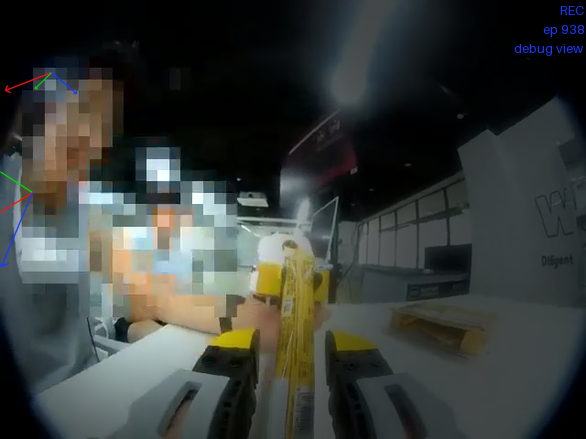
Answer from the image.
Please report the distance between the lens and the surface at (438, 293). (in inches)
66.5
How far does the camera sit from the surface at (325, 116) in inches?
26.3
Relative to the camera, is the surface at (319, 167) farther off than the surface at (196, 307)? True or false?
true
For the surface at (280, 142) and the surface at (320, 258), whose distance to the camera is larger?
surface at (280, 142)
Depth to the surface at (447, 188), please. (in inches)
104.2
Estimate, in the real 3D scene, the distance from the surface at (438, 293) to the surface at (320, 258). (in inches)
75.9
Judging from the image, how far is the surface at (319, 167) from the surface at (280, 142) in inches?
84.0
